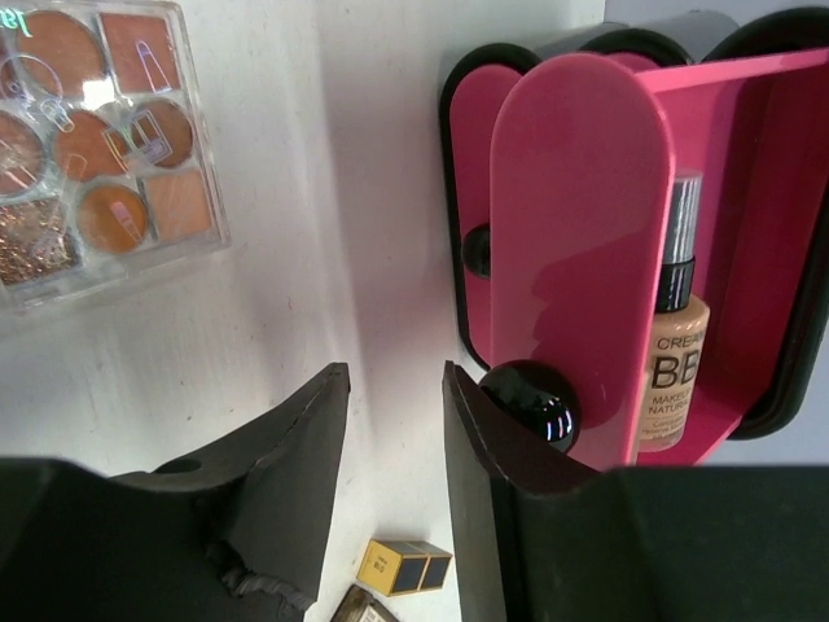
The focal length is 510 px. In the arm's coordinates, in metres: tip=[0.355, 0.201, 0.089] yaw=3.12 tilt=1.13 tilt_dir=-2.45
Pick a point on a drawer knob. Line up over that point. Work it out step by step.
Drawer knob: at (530, 403)
Where the gripper would land: (233, 336)
Error right in the image ~ 0.005 m
Error up in the image ~ -0.001 m
Image right, in the arm's axes = (cos(yaw), sin(yaw)) = (cos(3.12), sin(3.12)) = (-1.000, 0.022)
Image up, in the arm's axes = (-sin(yaw), cos(yaw)) = (-0.022, -1.000)
Move = error right * image right + error up * image up = 0.005 * (-1.000, 0.022) + (-0.001) * (-0.022, -1.000) = (-0.005, 0.001) m
New position = tip + move = (0.355, 0.201) + (-0.005, 0.001) = (0.350, 0.202) m
Length of the move = sqrt((-0.005)**2 + 0.001**2) = 0.005 m
Already lined up (within 0.02 m)? 0.005 < 0.02, so yes
